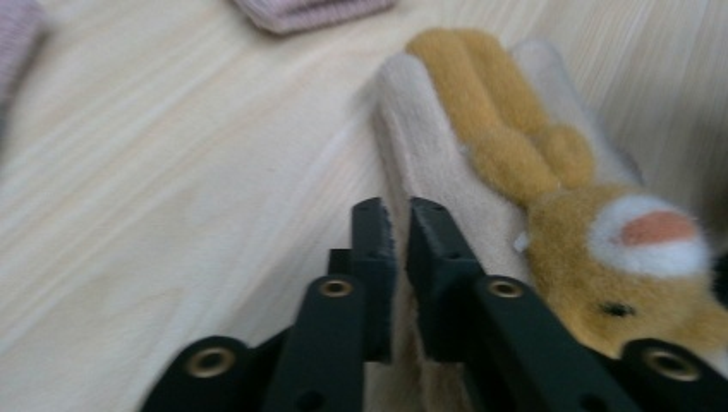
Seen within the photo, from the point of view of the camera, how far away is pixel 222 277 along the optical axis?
0.124 m

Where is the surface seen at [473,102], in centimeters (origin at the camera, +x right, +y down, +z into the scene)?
(3.9, -3.7, 13.2)

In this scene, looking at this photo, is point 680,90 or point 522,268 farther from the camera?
point 680,90

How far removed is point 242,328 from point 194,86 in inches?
3.99

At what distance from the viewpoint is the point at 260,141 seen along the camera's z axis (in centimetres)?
14.7

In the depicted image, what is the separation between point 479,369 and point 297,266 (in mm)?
75

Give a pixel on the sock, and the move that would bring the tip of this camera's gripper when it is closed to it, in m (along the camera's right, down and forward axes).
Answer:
(438, 146), offset (0.014, -0.026, 0.005)

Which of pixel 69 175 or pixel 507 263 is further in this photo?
pixel 69 175

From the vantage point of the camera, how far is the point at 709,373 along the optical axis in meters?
0.053

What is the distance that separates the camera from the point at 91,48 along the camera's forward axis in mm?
156

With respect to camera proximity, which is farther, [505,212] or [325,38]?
[325,38]

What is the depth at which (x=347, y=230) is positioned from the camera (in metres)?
0.136

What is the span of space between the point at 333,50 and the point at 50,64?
0.117m

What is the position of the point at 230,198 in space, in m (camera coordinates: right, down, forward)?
(-0.049, -0.003, 0.136)

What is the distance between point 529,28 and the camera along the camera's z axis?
0.198 meters

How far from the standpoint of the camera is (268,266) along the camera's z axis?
0.127 m

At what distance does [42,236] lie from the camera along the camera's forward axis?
12.2cm
